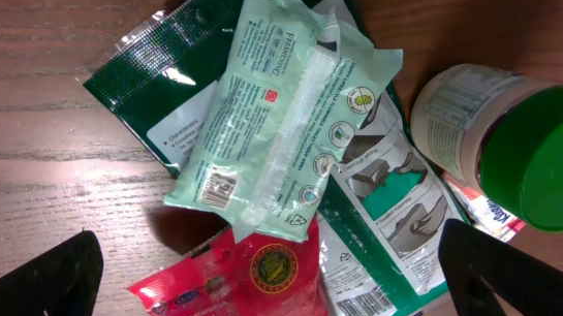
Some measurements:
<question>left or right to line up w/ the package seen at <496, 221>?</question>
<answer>Easy: right.</answer>
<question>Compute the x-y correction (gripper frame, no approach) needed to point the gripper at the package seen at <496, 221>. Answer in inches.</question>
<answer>You'd move 6.7 inches right and 3.5 inches down.</answer>
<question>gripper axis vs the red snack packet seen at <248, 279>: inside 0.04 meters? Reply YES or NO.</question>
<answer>NO</answer>
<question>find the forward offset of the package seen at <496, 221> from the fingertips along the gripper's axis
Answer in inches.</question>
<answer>It's 4.8 inches.</answer>
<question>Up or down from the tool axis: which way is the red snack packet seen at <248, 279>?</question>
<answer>It's down.</answer>
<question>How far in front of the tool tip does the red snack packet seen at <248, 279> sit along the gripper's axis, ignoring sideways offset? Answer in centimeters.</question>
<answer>Looks like 7.2 centimeters.</answer>
